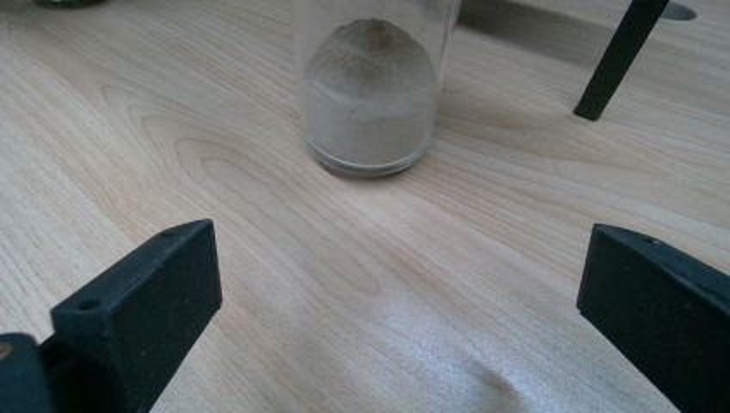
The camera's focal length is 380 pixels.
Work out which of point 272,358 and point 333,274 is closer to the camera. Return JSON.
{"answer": "point 272,358"}
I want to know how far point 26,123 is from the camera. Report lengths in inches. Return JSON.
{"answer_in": 7.3}
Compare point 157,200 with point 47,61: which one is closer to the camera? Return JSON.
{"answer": "point 157,200"}
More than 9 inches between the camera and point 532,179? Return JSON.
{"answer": false}
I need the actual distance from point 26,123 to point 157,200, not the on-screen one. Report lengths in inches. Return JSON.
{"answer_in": 3.7}
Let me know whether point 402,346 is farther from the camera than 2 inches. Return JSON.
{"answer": true}
